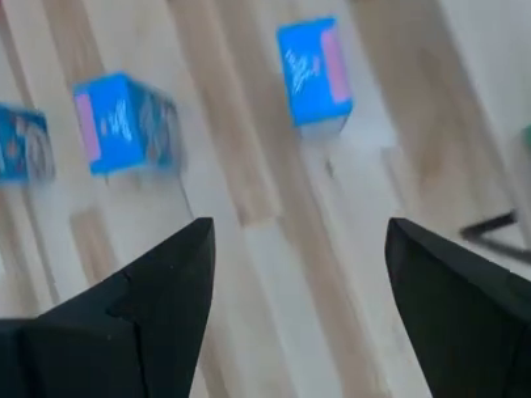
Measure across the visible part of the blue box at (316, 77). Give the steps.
Actual span ≈ 4.5 cm
Opposite edges: (284, 84), (346, 72)
Span in the image = √((346 - 284)² + (84 - 72)²) = 63 px
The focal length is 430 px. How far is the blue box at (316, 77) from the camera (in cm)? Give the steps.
Distance from the camera = focal length · actual span / span in the image = 430 · 4.5 / 63 = 30.7 cm
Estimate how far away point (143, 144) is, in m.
0.328
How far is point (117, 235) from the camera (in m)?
0.446
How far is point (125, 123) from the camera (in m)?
0.322
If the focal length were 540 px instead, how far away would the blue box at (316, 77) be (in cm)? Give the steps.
Distance from the camera = focal length · actual span / span in the image = 540 · 4.5 / 63 = 38.6 cm
